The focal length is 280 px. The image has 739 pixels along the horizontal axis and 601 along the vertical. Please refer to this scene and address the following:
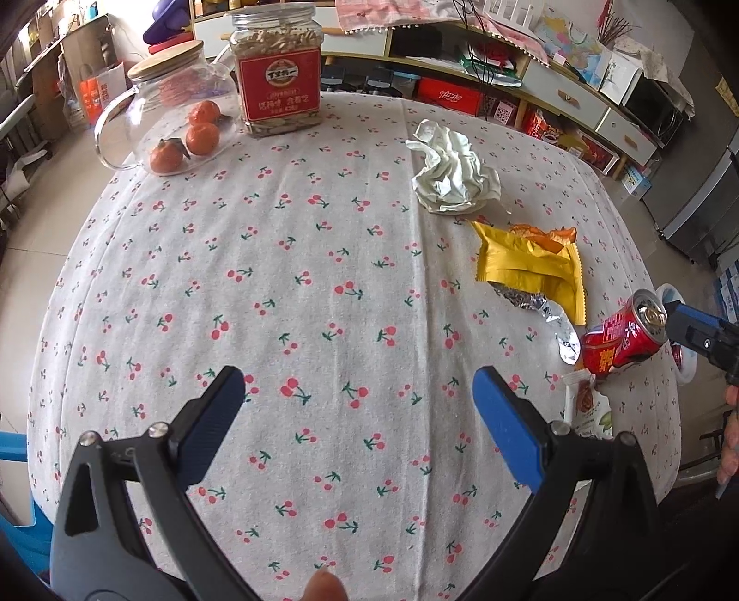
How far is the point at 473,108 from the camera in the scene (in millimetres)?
965

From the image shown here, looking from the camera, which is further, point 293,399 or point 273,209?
point 273,209

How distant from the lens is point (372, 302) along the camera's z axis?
0.190 meters

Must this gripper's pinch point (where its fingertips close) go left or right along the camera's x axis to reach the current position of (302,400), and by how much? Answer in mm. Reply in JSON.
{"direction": "left", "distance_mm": 32}

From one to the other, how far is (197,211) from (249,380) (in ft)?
0.509

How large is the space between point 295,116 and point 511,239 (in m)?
0.249

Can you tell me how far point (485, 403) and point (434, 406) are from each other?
0.228 feet

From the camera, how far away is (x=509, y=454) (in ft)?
0.236

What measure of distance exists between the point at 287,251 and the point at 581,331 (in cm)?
26.5

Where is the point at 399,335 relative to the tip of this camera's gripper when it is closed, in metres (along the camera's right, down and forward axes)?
(0.027, -0.006, 0.050)

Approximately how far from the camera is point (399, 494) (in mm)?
133

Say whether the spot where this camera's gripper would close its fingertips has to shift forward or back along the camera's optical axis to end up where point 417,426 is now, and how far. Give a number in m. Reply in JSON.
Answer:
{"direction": "forward", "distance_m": 0.023}

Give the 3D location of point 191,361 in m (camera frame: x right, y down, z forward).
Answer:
(-0.108, 0.046, 0.158)

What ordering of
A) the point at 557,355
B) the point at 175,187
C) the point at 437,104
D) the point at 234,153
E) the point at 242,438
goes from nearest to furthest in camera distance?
the point at 242,438 → the point at 557,355 → the point at 175,187 → the point at 234,153 → the point at 437,104

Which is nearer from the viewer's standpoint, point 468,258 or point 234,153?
point 468,258

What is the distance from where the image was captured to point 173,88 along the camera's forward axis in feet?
0.578

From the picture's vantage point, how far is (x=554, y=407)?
16.7 centimetres

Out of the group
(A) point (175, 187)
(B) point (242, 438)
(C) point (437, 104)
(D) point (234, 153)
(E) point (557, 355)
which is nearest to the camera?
(B) point (242, 438)

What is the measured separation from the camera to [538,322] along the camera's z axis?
0.200 meters

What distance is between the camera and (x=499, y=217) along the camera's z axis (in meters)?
0.249

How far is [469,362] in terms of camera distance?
0.181 meters

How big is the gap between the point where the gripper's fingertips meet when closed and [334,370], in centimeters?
4.0

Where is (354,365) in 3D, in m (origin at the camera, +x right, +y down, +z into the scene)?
(-0.002, 0.045, 0.169)

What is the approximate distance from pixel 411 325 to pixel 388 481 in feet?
0.330

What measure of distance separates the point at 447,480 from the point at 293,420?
0.101 metres

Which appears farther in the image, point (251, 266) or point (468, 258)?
point (468, 258)

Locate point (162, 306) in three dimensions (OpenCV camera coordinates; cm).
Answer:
(-14.3, 1.1, 17.2)
